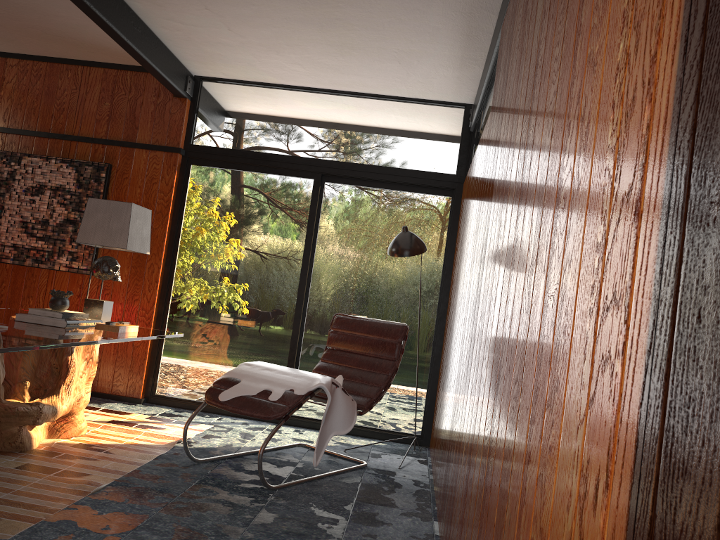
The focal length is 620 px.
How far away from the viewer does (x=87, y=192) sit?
478cm

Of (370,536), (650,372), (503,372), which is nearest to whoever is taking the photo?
(650,372)

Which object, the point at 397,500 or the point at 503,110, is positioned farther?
the point at 397,500

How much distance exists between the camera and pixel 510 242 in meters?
1.70

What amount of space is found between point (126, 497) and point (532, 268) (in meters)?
2.16

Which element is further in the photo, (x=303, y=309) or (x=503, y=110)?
(x=303, y=309)

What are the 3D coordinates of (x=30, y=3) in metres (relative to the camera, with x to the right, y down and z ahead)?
(-2.10, -1.70, 3.98)

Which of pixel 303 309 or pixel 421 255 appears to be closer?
pixel 421 255

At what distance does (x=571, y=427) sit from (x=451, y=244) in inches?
151

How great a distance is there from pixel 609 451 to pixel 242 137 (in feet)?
14.8

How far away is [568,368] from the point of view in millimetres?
918

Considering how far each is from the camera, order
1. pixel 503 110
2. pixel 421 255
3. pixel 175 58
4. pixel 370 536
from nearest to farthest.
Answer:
1. pixel 503 110
2. pixel 370 536
3. pixel 421 255
4. pixel 175 58

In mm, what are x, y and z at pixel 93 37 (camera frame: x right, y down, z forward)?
(-1884, -1645, 4415)

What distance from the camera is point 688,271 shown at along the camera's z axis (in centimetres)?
55

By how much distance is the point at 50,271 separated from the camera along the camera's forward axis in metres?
4.83

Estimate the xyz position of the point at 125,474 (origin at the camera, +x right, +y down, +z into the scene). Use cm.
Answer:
(-112, 98, 299)

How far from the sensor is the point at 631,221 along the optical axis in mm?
719

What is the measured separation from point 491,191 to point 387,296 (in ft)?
7.79

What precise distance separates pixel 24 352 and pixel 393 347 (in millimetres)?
2084

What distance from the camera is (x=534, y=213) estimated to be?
4.56ft

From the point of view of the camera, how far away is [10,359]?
333cm

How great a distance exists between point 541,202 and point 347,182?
3557 mm

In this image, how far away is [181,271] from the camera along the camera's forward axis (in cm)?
483
